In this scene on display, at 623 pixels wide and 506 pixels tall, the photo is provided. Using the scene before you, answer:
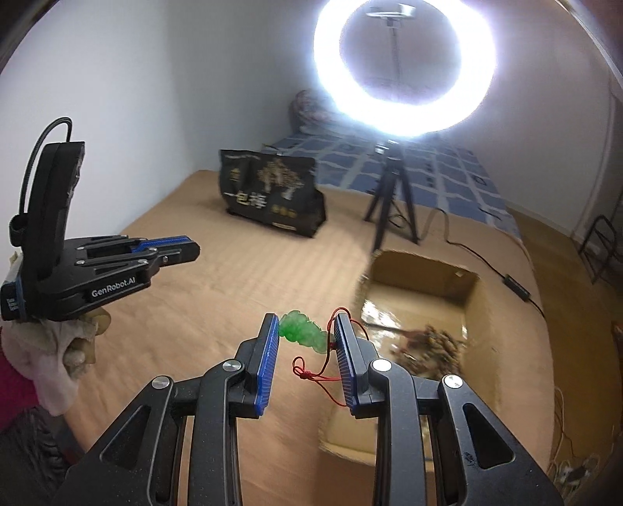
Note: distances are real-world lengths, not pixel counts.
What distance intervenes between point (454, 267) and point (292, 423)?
0.286m

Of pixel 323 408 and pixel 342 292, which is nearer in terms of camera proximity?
pixel 323 408

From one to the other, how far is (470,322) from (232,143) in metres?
0.903

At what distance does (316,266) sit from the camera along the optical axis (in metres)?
0.390

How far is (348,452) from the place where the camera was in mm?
177

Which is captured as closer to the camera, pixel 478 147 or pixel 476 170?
pixel 476 170

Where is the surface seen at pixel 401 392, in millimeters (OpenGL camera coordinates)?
(30, -43, -64)

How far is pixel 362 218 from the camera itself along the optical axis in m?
0.497

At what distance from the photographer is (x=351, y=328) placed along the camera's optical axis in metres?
0.108

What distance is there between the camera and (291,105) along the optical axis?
1045 mm

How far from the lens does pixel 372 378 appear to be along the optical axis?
76 millimetres

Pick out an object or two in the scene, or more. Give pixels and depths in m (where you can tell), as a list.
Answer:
- green jade pendant (302, 332): 0.115 m
- red cord (303, 374)
- cardboard box (477, 308): 0.260 m

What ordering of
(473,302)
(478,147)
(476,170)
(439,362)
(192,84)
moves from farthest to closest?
(478,147)
(476,170)
(192,84)
(473,302)
(439,362)

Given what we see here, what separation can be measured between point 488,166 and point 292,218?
1.494 metres

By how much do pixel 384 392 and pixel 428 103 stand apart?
336mm

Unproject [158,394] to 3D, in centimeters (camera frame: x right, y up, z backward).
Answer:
(-4.7, -4.3, -5.7)

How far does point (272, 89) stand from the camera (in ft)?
2.859

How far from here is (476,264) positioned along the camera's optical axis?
38.0cm
